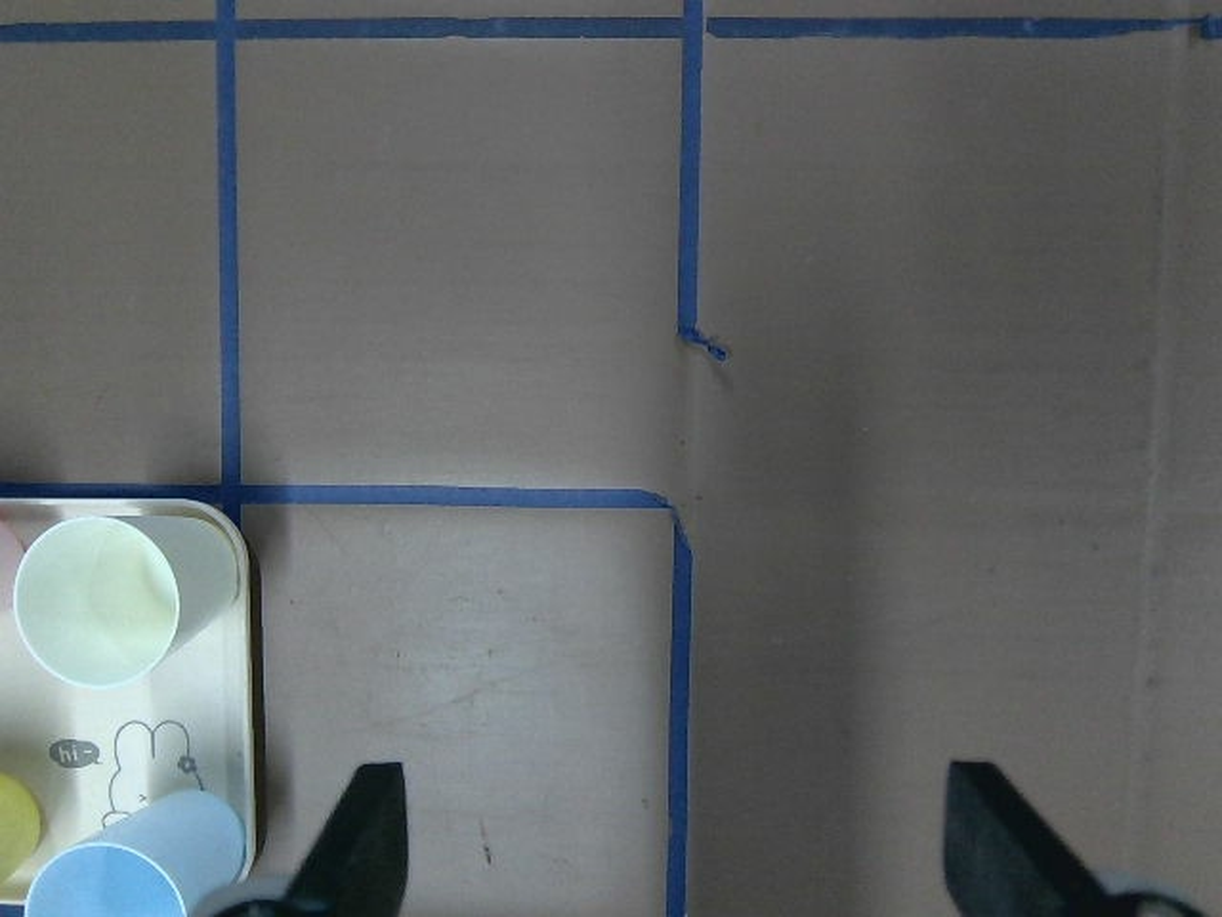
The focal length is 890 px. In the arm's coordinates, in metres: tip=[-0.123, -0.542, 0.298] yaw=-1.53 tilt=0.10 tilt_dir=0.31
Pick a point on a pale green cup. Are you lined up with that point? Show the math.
Pale green cup: at (94, 604)
Going straight down, the gripper lands at: (661, 562)
Offset right in the picture: about -0.284 m
Offset up in the picture: about -0.011 m
Picture right, in the arm's axes = (cos(yaw), sin(yaw)) = (cos(-1.53), sin(-1.53)) = (0.041, -0.999)
Picture up, in the arm's axes = (-sin(yaw), cos(yaw)) = (0.999, 0.041)
Move = offset right * picture right + offset up * picture up = -0.284 * (0.041, -0.999) + (-0.011) * (0.999, 0.041) = (-0.023, 0.283) m
New position = tip + move = (-0.123, -0.542) + (-0.023, 0.283) = (-0.146, -0.259) m
Length of the move = sqrt((-0.023)^2 + 0.283^2) = 0.284 m
Lined up (within 0.02 m)? 0.284 >= 0.02, so no
